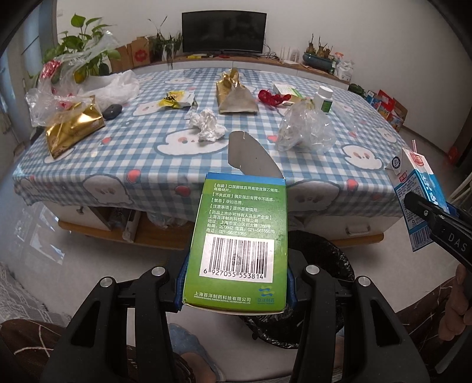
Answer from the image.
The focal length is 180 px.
> Moving the black plastic bag near (x=334, y=252) which way, left or right, would make it more off-centre in the picture?
(A) right
(B) left
(A)
> Is the black plastic bag near (x=334, y=252) closer to the image's left edge than to its right edge?
(A) yes
(B) no
(B)
